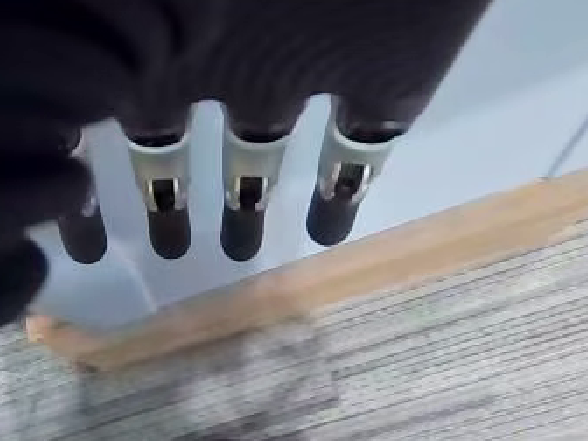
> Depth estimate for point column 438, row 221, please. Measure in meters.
approx. 0.495 meters
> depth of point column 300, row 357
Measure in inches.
approx. 23.5 inches
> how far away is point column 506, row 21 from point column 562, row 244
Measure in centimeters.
approx. 43.6 centimeters
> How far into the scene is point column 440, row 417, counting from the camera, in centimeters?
approx. 57.9 centimeters
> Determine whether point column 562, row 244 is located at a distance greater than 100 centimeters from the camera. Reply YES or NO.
NO
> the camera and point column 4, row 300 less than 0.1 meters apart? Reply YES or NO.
YES
